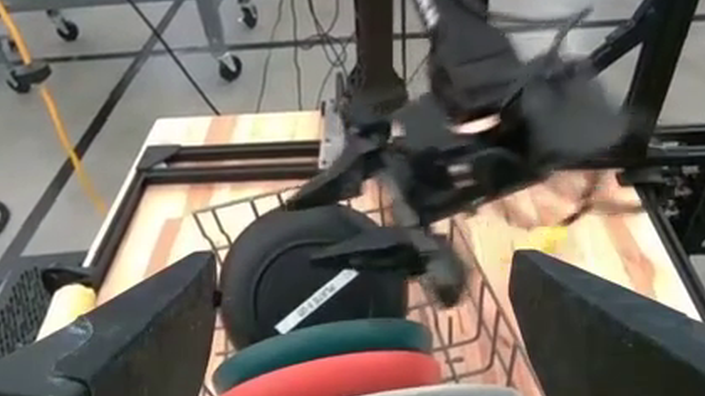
Can you tell me which is farther away, point (195, 354) or point (605, 108)?
A) point (605, 108)
B) point (195, 354)
Answer: A)
In this picture, how far from the camera is point (328, 252)?
A) 18.8 cm
B) 8.8 cm
C) 40.0 cm
D) 4.2 cm
Answer: C)
How far from the camera would you say point (385, 245) is?
A) 10.9 cm
B) 25.8 cm
C) 39.7 cm
D) 16.8 cm
Answer: C)
Does point (190, 148) appear closer to the camera than point (272, 7) in this picture?
A) No
B) Yes
Answer: B)
Please tell me the depth of point (42, 229) as seen from the camera.
A) 193.1 cm
B) 318.3 cm
C) 524.6 cm
D) 117.2 cm
Answer: A)
